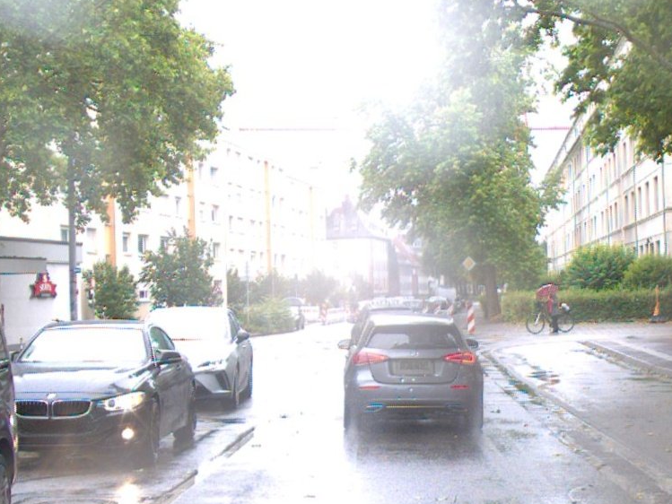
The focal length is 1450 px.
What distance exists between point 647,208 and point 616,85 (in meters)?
39.5

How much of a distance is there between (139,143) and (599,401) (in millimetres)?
24090

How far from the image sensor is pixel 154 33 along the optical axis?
145 feet

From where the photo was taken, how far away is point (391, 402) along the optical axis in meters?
17.3

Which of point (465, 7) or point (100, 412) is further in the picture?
point (465, 7)

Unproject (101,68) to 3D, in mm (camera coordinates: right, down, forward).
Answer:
(-6700, -4999, 42103)

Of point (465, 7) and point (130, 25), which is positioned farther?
point (130, 25)

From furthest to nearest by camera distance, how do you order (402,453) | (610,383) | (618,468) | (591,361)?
(591,361) > (610,383) > (402,453) > (618,468)

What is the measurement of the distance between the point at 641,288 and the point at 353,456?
4401cm

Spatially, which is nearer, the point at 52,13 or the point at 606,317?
the point at 52,13

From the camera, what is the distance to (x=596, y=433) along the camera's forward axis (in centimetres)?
1731

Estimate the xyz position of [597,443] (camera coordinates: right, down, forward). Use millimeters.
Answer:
(2984, 2085, 16344)

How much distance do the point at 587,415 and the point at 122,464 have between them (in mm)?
7998

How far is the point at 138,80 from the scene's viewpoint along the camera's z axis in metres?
45.0

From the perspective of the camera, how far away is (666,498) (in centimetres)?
1153

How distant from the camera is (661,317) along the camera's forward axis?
5799 centimetres

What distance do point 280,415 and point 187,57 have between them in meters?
25.9

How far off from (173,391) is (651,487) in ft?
16.4

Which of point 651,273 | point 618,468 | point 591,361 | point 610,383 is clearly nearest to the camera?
point 618,468

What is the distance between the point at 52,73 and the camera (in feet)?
153

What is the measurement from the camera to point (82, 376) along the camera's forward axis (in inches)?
560

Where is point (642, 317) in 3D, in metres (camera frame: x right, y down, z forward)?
(12.67, 2.56, 59.17)

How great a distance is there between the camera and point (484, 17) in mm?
27566
